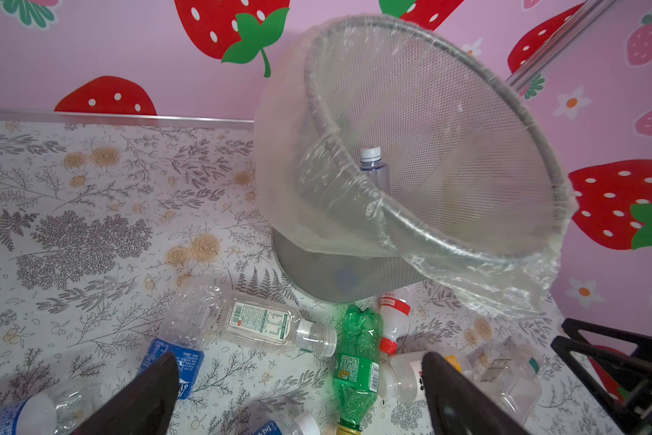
Which side of the Pocari bottle at [185, 336], right or left in the camera view, faces away from the green bottle at [356, 373]?
Left.

If a sheet slid horizontally across the camera's lens and covered the green bottle at [356, 373] before the Pocari bottle at [185, 336], which side did it come in from, right or left?
Right.

